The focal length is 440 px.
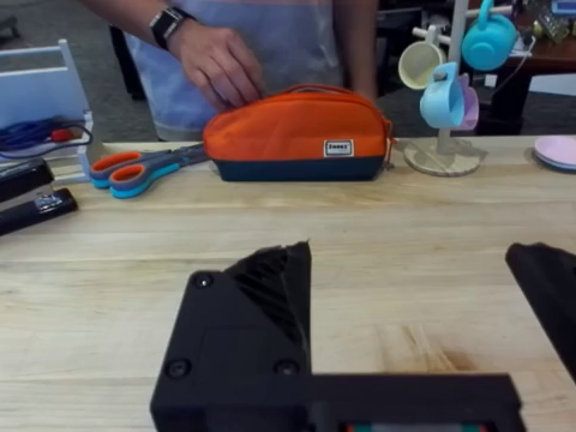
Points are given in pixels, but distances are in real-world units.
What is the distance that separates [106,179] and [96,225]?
3.26 inches

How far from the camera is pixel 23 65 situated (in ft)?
2.04

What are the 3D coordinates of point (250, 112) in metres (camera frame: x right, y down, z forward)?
(-0.045, -0.127, 0.538)

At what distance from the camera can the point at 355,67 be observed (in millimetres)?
726

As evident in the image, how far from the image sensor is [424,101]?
1.699 ft

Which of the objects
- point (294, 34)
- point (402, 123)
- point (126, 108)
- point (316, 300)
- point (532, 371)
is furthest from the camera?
point (126, 108)

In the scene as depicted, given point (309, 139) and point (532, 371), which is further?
point (309, 139)

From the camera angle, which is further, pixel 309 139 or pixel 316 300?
pixel 309 139

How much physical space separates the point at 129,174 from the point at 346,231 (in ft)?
0.95

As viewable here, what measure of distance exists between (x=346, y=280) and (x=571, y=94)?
2956 millimetres

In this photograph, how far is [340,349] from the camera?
1.156 feet

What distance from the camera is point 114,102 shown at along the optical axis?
291.3cm

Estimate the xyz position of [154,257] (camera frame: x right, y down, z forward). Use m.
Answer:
(-0.138, 0.043, 0.460)

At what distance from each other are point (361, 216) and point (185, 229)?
0.20 m

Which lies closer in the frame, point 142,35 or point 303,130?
point 303,130

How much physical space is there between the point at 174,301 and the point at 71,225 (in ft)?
0.63

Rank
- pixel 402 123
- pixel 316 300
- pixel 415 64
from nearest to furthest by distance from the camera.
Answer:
pixel 316 300, pixel 415 64, pixel 402 123

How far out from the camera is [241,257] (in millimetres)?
452

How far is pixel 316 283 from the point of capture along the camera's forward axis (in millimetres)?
415

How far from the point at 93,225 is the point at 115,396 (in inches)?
9.37

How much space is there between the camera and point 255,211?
1.701 feet

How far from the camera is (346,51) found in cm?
72.5

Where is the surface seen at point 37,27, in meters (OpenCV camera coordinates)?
(-2.551, -1.932, 4.631)
